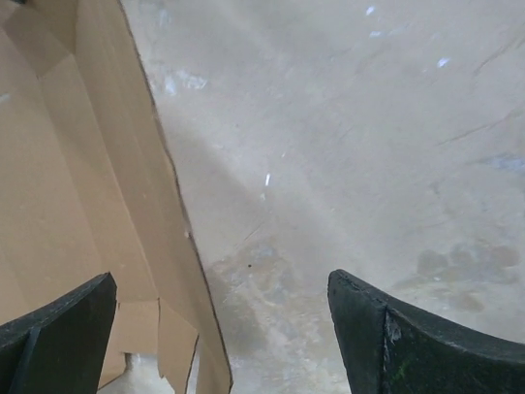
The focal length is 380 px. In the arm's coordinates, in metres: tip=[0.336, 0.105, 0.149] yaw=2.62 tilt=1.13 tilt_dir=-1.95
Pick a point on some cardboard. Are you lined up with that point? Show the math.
Cardboard: pixel (47, 177)
Spot straight below the gripper: (274, 298)
Error right in the image ≈ -0.168 m
Error up in the image ≈ 0.095 m
Image right, in the arm's axes = (cos(yaw), sin(yaw)) = (cos(2.62), sin(2.62)) = (-0.867, 0.498)
Image up, in the arm's axes = (-sin(yaw), cos(yaw)) = (-0.498, -0.867)
Move = error right × image right + error up × image up = -0.168 × (-0.867, 0.498) + 0.095 × (-0.498, -0.867) = (0.098, -0.166) m
New position = tip + move = (0.336, 0.105) + (0.098, -0.166) = (0.434, -0.061) m
Distance to move = √(0.098² + (-0.166)²) = 0.193 m
Lined up (within 0.02 m)? 0.193 ≥ 0.02, so no
